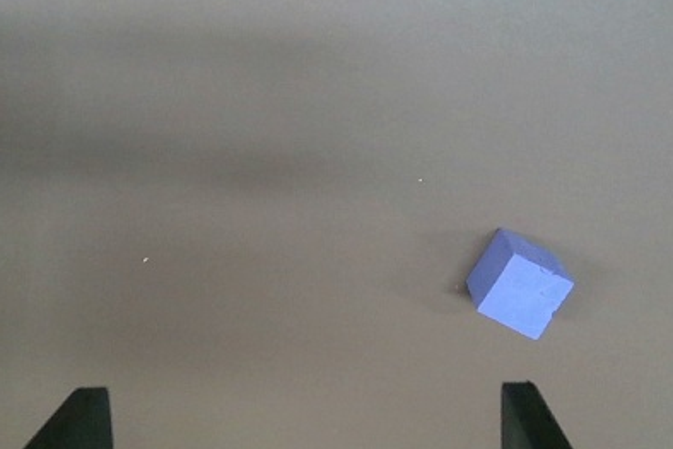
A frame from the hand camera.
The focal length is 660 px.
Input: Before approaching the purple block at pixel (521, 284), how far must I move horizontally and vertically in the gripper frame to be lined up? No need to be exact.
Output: right 15 centimetres, down 9 centimetres
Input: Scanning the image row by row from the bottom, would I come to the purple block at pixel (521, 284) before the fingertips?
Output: no
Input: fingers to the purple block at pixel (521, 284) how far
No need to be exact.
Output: roughly 40 centimetres
